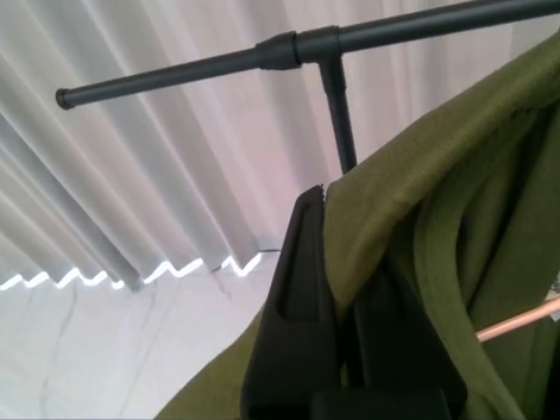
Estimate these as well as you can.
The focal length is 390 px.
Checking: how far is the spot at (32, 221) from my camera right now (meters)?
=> 1.766 meters.
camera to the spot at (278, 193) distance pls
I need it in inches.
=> 58.8 inches.
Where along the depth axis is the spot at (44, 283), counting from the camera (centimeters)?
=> 210.4 centimeters.
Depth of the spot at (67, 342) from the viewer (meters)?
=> 1.741 meters.
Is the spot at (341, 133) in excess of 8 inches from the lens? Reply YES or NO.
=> YES.
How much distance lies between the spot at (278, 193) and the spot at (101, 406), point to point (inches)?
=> 40.9 inches.
